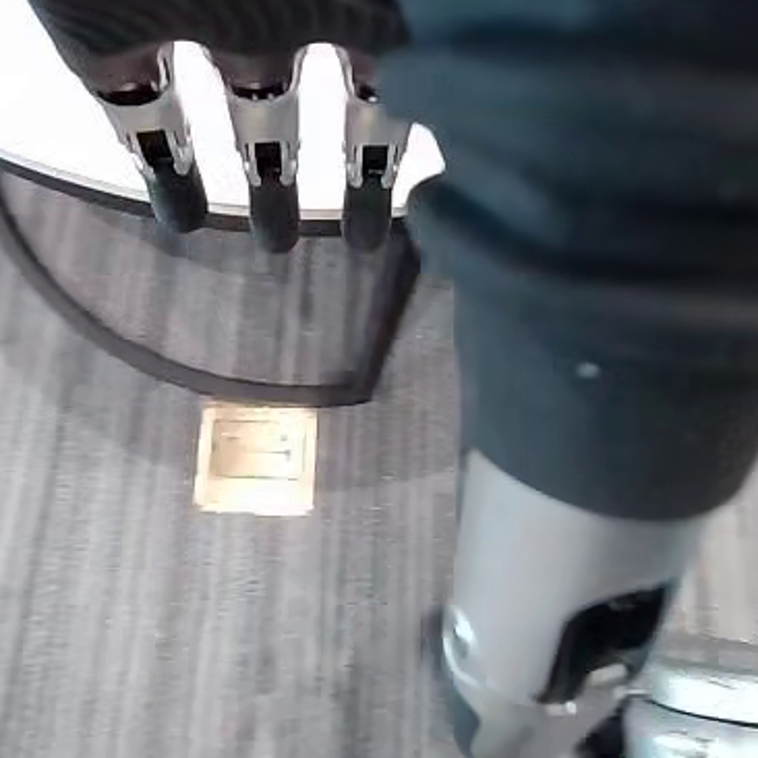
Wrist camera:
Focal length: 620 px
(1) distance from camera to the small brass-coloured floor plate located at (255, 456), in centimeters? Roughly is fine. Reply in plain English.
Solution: The range from the camera to the small brass-coloured floor plate located at (255, 456) is 67 centimeters.
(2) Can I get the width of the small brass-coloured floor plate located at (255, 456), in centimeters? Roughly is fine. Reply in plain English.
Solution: For the small brass-coloured floor plate located at (255, 456), the width is 13 centimeters.
